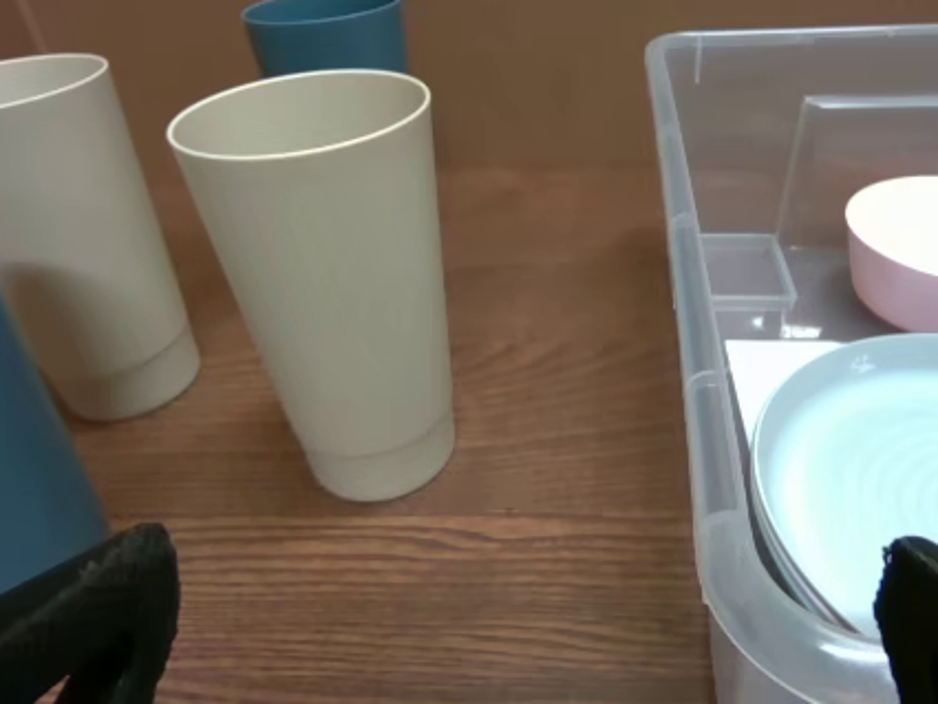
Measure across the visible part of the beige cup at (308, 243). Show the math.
True size ≈ 17.5 cm
Edge pixels: (296, 75), (327, 489)
Size in the image = √((327 − 296)² + (489 − 75)²) = 415 px
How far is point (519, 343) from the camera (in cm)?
40.5
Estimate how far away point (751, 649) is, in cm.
12.7
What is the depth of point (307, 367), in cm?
26.6
